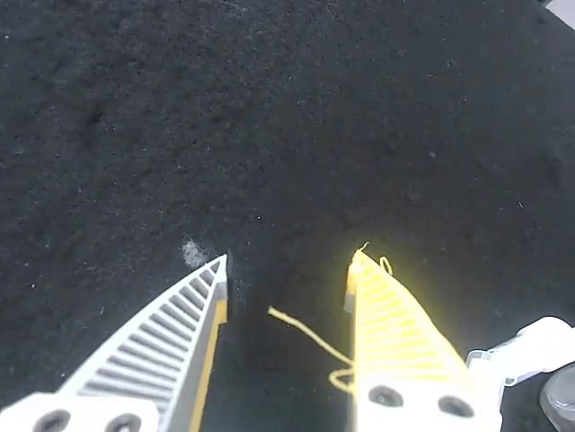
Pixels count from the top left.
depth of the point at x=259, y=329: 17 centimeters.
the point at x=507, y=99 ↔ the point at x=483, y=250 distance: 11 centimeters.
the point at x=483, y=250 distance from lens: 22 centimeters.
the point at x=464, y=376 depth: 8 centimeters.
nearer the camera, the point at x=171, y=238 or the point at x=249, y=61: The point at x=171, y=238.
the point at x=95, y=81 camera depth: 18 centimeters.
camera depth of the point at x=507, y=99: 27 centimeters.
